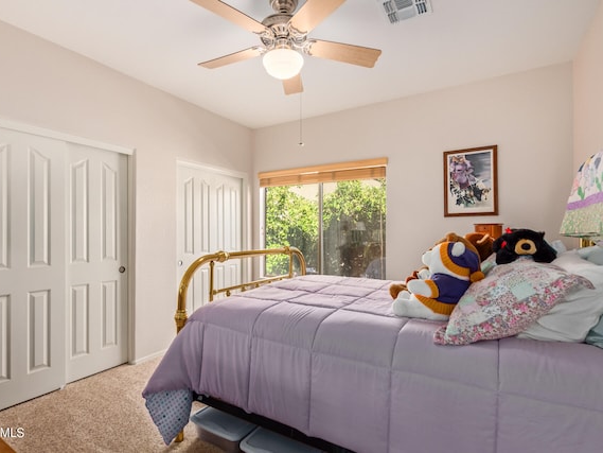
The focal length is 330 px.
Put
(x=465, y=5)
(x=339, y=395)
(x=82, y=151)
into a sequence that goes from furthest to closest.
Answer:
(x=82, y=151) > (x=465, y=5) > (x=339, y=395)

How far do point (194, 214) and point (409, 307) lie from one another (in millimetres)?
2781

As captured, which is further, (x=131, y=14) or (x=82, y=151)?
(x=82, y=151)

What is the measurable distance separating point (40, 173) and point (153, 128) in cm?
106

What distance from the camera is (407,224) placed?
3.43m

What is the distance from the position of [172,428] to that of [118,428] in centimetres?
54

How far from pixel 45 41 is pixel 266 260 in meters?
3.08

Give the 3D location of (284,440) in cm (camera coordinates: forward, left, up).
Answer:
(166, 9, -108)

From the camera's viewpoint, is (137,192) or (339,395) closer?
(339,395)

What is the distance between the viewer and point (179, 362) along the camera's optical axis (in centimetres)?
174

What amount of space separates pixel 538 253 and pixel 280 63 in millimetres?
1671

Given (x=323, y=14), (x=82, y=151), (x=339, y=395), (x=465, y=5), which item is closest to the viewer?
(x=339, y=395)

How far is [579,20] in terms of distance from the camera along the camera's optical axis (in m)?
2.22

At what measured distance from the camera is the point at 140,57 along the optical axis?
102 inches

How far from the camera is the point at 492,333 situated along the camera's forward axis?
1.19m

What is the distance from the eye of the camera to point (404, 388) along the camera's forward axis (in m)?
1.21

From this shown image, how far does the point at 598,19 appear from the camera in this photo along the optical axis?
6.94 feet

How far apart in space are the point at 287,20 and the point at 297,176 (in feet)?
7.66

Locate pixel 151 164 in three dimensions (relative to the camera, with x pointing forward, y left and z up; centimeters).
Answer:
(311, 145, 59)

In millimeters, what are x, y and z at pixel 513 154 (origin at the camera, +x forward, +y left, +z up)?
(2972, -1856, 633)

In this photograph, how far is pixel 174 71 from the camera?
2.83m

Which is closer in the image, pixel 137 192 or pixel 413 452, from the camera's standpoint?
pixel 413 452

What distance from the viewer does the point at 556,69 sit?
2809 mm
